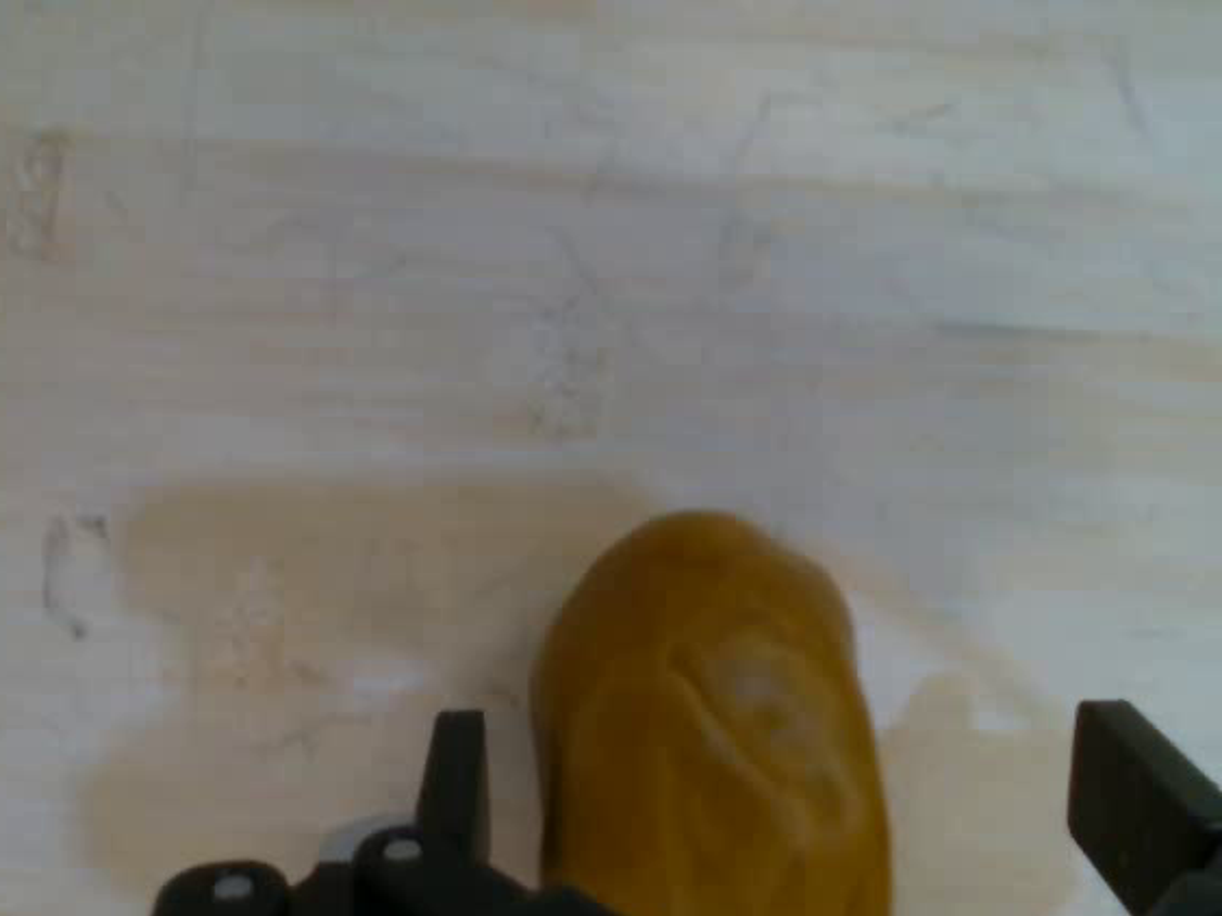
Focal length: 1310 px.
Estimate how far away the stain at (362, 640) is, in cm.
23.9
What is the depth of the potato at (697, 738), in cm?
19.8
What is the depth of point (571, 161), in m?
0.243
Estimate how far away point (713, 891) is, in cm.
18.1
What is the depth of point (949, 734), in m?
0.242
